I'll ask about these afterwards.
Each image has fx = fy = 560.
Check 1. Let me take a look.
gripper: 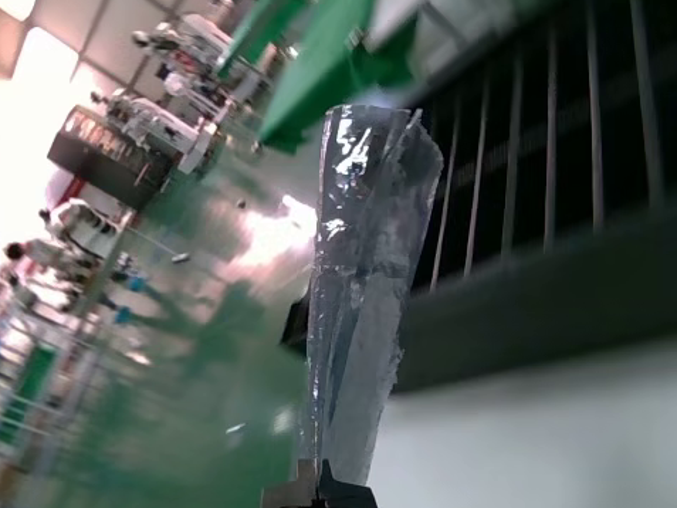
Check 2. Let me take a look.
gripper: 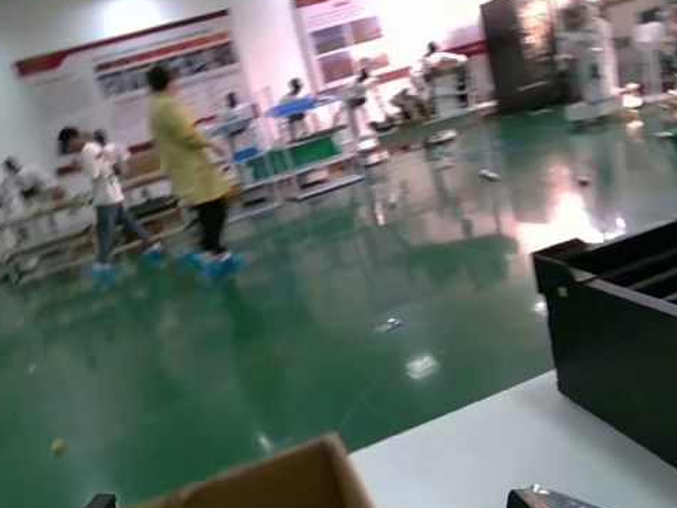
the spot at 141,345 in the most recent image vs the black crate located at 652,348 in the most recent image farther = spot at 141,345 in the most recent image
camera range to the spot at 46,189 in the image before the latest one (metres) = 6.96
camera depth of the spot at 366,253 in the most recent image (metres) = 3.92
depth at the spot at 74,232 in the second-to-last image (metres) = 4.39
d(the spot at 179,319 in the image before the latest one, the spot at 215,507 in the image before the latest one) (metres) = 2.04
